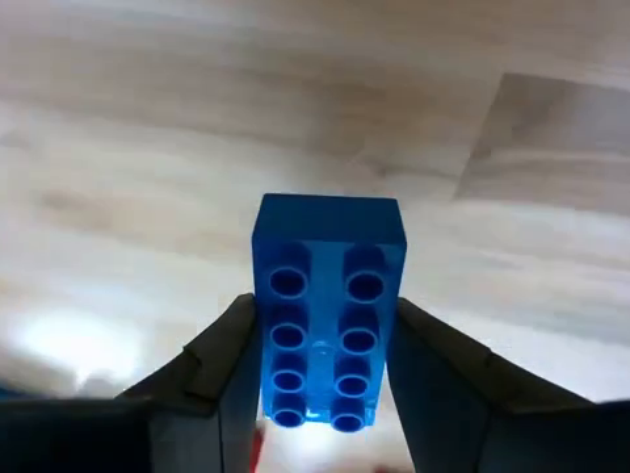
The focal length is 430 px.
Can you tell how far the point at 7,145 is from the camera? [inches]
6.2 inches
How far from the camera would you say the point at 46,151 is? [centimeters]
15.8 centimeters
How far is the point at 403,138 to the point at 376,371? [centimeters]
7.1 centimeters
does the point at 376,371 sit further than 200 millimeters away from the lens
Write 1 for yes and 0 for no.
0
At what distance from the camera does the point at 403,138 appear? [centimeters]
13.4 centimeters
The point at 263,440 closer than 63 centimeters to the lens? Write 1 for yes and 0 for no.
1
